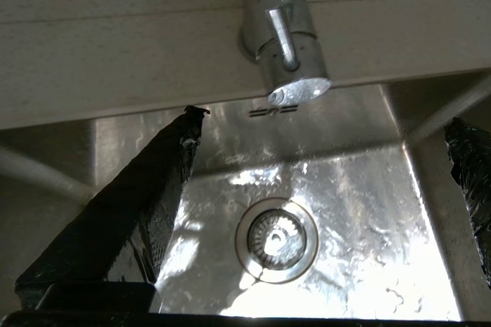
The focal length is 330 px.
(1) Edge to edge, how wide is the drain at (276,234)?
a) 11.3cm
b) 7.3cm
Solution: a)
(2) What is the depth value of the drain at (276,234)?
a) 45.6cm
b) 65.7cm
c) 31.6cm
Solution: a)
